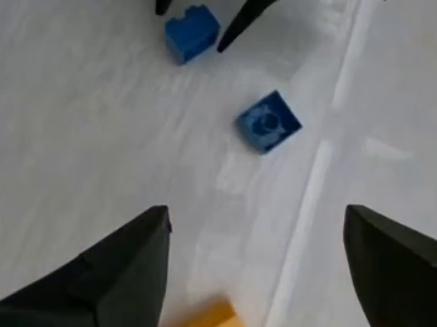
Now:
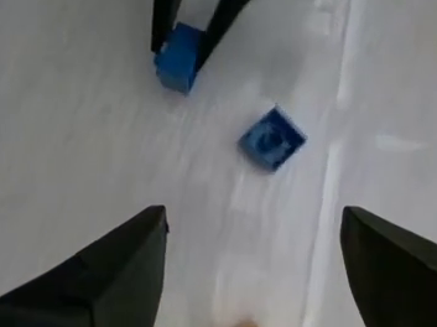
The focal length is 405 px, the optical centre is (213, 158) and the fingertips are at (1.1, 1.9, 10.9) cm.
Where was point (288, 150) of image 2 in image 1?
[282, 135]
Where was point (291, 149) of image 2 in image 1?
[285, 134]
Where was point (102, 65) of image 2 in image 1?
[109, 25]
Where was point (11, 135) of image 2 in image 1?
[11, 84]
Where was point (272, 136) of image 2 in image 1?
[269, 120]
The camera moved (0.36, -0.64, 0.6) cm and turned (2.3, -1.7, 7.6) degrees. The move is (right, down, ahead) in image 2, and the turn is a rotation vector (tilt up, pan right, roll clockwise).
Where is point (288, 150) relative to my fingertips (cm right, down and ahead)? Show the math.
Same point in image 1: (282, 135)
Lens distortion: small
Corrected for the turn = (282, 135) rotated by (-2.3, 1.7, -7.6) degrees = (292, 141)
Parallax in y = 141 − 150 = -9 px, too small to triangulate
Estimated depth ≈ 27.4 cm
Right of the camera = (x − centre x) × depth / focal length = (288 − 213) × 27.4 / 405 = 5.1 cm
Down from the camera = (y − centre y) × depth / focal length = (150 − 158) × 27.4 / 405 = -0.5 cm
From the fingertips = (right, down, depth) − fingertips = (5.1, -0.5, 27.4) − (1.1, 1.9, 10.9) = (4.0, -2.4, 16.5) cm
Between the fingers? no
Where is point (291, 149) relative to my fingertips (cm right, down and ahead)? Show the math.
Same point in image 1: (285, 134)
Lens distortion: small
Corrected for the turn = (285, 134) rotated by (-2.3, 1.7, -7.6) degrees = (295, 140)
Parallax in y = 140 − 149 = -9 px, too small to triangulate
Estimated depth ≈ 27.4 cm
Right of the camera = (x − centre x) × depth / focal length = (291 − 213) × 27.4 / 405 = 5.3 cm
Down from the camera = (y − centre y) × depth / focal length = (149 − 158) × 27.4 / 405 = -0.6 cm
From the fingertips = (right, down, depth) − fingertips = (5.3, -0.6, 27.4) − (1.1, 1.9, 10.9) = (4.2, -2.5, 16.5) cm
Between the fingers? no
